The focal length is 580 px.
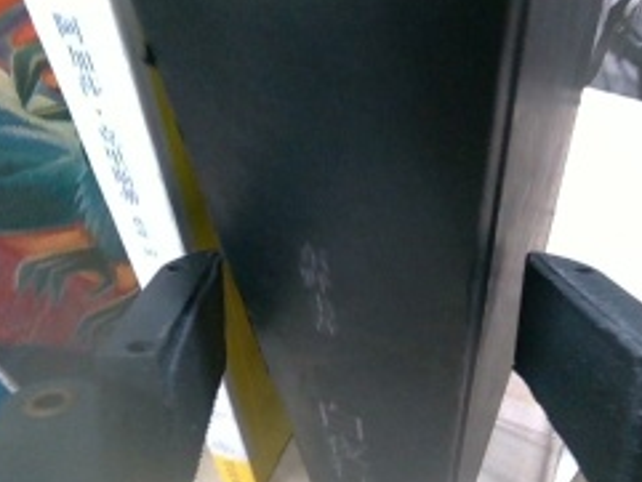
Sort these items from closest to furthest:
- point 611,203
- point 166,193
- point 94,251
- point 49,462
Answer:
point 49,462, point 166,193, point 94,251, point 611,203

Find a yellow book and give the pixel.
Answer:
(123, 150)

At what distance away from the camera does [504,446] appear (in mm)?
229

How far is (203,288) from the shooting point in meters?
0.089

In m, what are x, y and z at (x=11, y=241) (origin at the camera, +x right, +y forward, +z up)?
(-0.072, 0.135, 0.000)

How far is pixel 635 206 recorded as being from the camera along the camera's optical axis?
307 millimetres

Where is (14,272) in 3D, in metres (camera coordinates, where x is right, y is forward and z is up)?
(-0.074, 0.139, -0.008)

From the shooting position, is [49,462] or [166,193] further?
[166,193]

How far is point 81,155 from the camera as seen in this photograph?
14.2cm

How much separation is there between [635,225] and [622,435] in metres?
0.262

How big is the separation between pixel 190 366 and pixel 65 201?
0.083m

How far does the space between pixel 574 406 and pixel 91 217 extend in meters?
0.122

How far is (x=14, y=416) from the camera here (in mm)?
62

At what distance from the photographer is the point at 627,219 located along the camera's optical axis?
30.3 cm

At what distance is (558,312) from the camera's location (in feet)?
0.290

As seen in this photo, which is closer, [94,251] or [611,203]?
[94,251]

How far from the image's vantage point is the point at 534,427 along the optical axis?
232 millimetres
